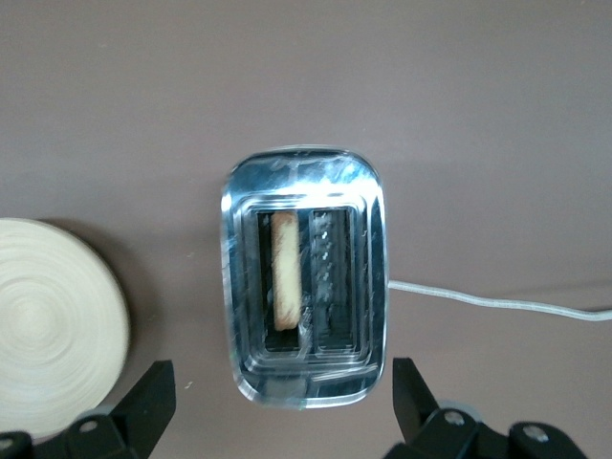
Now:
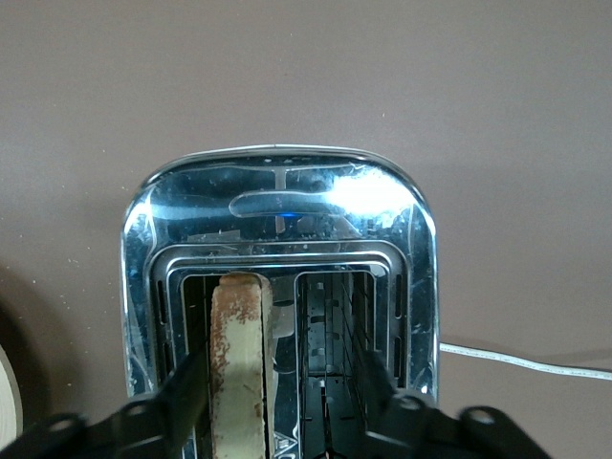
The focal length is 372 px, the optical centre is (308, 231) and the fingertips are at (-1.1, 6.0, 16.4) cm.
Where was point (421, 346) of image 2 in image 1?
[376, 249]
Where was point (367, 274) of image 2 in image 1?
[346, 211]
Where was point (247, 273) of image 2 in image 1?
[287, 210]
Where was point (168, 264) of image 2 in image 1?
[247, 206]
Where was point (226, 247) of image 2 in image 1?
[276, 196]
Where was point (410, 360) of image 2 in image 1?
[371, 256]
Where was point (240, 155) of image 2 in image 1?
[282, 151]
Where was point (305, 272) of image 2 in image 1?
[315, 210]
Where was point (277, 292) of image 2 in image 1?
[301, 220]
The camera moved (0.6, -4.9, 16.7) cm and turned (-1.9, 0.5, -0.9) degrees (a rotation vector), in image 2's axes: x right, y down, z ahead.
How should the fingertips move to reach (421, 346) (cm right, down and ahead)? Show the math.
Match in image 1: (376, 249)
Lens distortion: small
Corrected for the turn = (376, 249) rotated by (1.9, -0.5, 0.9) degrees = (372, 238)
Shift in y = 238 − 346 = -108 px
Pixels from centre = 238 − 231 = 7 px
Depth = (focal length × move down − pixels from centre × move ahead) ÷ shift = (372 × (-4.9) − 7 × 16.7) ÷ (-108) = (-1822.8 − 116.9) ÷ (-108) = -1939.7 ÷ (-108) = 18.0 cm
Right of the camera = (x − centre x) × depth ÷ focal length = (421 − 308) × 18.0 ÷ 372 = 5.5 cm
Down from the camera = (y − centre y) × depth ÷ focal length = (346 − 231) × 18.0 ÷ 372 = 5.6 cm
Offset = (right, down, depth) − fingertips = (5.5, 5.6, 18.0) − (-1.1, 6.0, 16.4) = (6.6, -0.4, 1.6) cm
Is that point where the fingertips would close? no
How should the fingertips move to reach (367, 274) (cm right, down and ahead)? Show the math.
Match in image 1: (346, 211)
Lens distortion: small
Corrected for the turn = (346, 211) rotated by (1.9, -0.5, 0.9) degrees = (343, 199)
Shift in y = 199 − 274 = -75 px
Pixels from centre = 199 − 231 = -32 px
Depth = (focal length × move down − pixels from centre × move ahead) ÷ shift = (372 × (-4.9) − (-32) × 16.7) ÷ (-75) = (-1822.8 − (-534.4)) ÷ (-75) = -1288.4 ÷ (-75) = 17.2 cm
Right of the camera = (x − centre x) × depth ÷ focal length = (367 − 308) × 17.2 ÷ 372 = 2.7 cm
Down from the camera = (y − centre y) × depth ÷ focal length = (274 − 231) × 17.2 ÷ 372 = 2.0 cm
Offset = (right, down, depth) − fingertips = (2.7, 2.0, 17.2) − (-1.1, 6.0, 16.4) = (3.8, -4.0, 0.8) cm
Is that point where the fingertips would close? no
